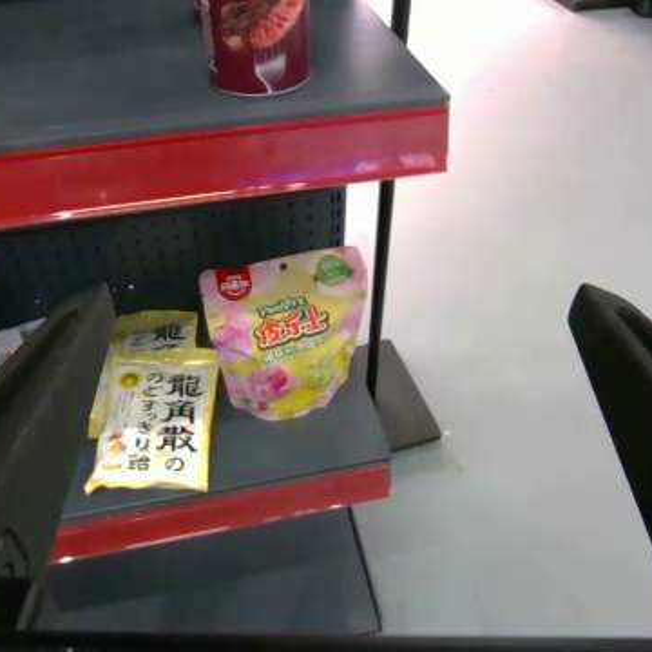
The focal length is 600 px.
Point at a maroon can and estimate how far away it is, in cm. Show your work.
Position in the image: (256, 29)
Opposite edges: (207, 47), (308, 47)
Span in the image = 308 - 207 = 101 px
True span ~ 6.1 cm
Distance from the camera = focal length * true span / span in the image = 600 * 6.1 / 101 = 36.2 cm
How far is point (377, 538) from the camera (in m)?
1.14
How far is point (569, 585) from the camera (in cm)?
109.3
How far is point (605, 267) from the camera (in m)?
1.75
